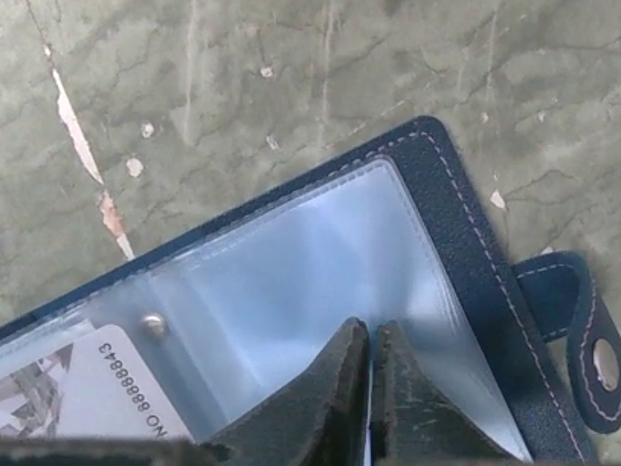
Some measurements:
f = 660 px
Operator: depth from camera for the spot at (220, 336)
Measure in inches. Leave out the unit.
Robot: 6.1
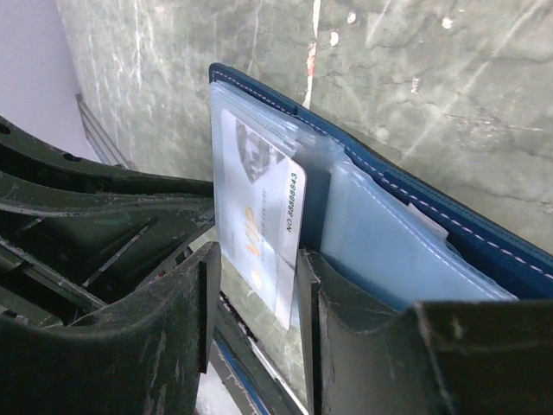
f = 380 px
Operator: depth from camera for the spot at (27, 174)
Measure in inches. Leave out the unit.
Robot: 7.0
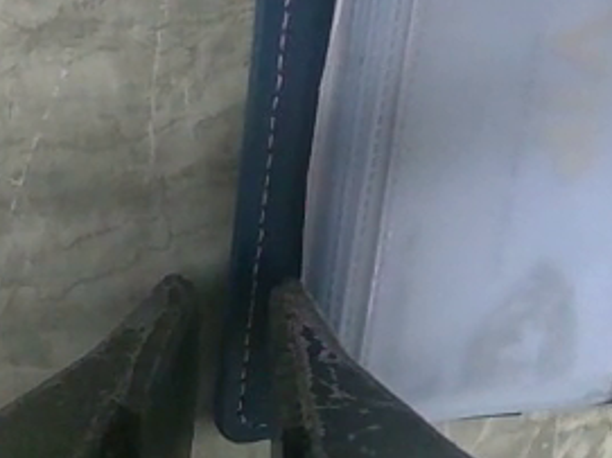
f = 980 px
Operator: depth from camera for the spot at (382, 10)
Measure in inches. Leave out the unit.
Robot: 5.2
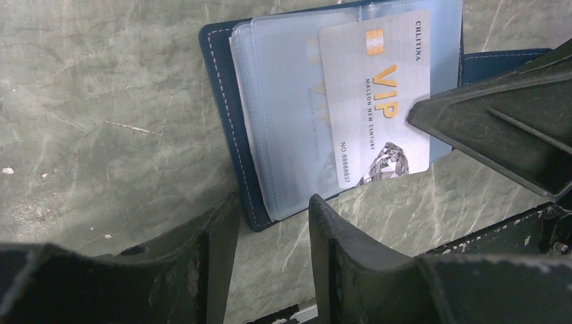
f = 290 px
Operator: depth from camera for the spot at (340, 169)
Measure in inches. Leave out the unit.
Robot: 6.3
